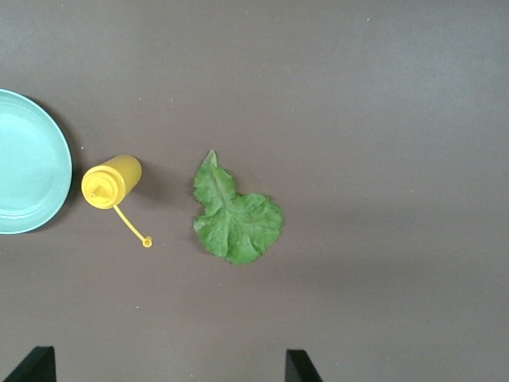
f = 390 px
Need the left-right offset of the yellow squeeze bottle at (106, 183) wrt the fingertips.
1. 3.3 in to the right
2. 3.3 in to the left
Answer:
2
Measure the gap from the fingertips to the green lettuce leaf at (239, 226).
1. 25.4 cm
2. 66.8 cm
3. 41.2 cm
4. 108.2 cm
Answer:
3
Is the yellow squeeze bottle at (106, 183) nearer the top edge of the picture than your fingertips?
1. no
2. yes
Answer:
2
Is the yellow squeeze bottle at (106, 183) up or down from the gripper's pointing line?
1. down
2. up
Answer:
2
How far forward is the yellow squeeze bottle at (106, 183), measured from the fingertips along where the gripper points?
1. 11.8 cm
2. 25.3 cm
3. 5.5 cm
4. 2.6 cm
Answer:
2
